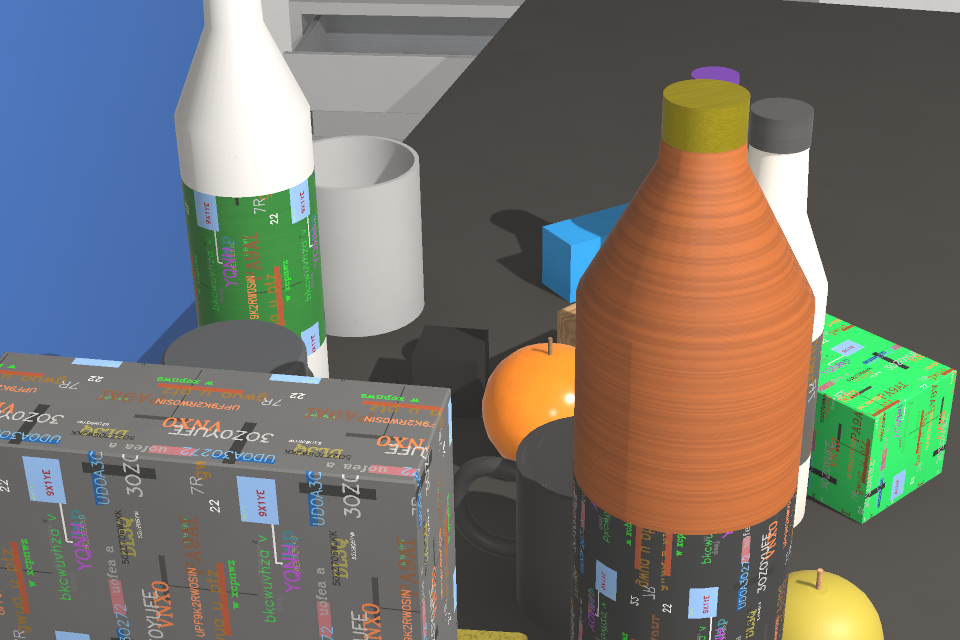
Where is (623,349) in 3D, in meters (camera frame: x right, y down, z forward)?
(0.051, 0.010, 0.551)

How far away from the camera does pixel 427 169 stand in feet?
4.169

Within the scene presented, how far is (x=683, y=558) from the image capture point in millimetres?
582

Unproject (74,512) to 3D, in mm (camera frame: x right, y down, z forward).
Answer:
(-140, 67, 540)

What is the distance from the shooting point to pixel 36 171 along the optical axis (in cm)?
142.5

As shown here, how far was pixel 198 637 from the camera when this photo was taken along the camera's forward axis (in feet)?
1.828

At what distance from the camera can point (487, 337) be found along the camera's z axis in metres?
0.950

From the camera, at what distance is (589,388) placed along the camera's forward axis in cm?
57.5

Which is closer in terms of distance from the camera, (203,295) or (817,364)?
(817,364)

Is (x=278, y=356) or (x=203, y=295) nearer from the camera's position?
(x=278, y=356)

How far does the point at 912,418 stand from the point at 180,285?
107.4cm

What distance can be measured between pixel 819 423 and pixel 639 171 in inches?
18.16

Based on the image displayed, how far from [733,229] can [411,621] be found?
175mm

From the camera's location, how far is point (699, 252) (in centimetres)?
53.9

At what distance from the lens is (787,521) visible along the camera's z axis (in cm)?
59.9

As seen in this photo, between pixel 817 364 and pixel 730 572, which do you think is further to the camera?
pixel 817 364

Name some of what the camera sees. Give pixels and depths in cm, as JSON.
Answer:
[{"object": "bottle", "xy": [689, 394], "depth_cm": 54.8}, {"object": "mug", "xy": [369, 234], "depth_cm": 99.4}]

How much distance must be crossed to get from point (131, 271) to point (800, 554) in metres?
0.983
